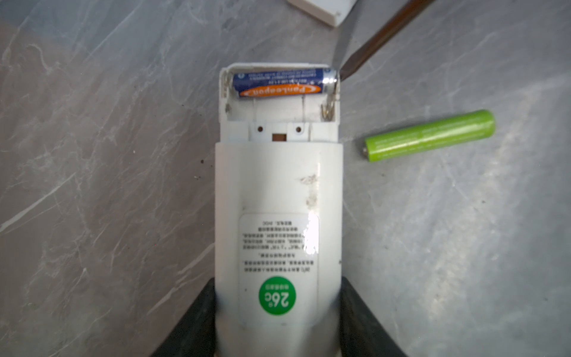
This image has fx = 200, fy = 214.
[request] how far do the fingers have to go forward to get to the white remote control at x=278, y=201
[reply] 0.6 cm
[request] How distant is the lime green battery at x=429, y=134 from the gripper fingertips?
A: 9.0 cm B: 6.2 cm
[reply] A
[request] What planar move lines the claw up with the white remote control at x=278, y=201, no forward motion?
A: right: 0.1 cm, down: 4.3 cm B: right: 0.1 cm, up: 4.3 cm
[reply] B
